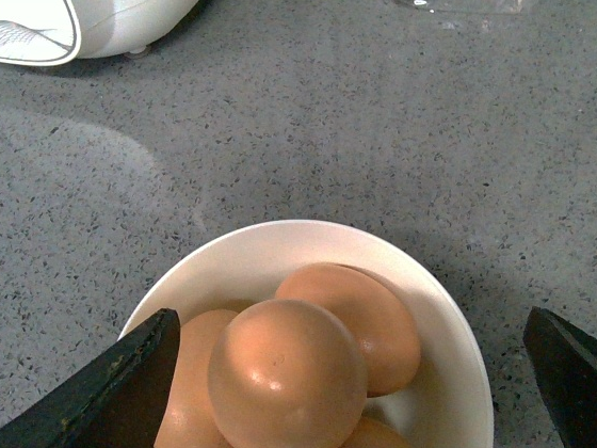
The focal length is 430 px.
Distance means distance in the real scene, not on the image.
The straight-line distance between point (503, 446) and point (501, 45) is 237 millimetres.
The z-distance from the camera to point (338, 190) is 220 millimetres.
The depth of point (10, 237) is 222 millimetres.
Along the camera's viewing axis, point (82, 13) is 226 millimetres out.
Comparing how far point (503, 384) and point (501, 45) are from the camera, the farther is point (501, 45).
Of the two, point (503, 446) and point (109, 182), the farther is point (109, 182).
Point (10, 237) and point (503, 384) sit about 245 millimetres from each other.
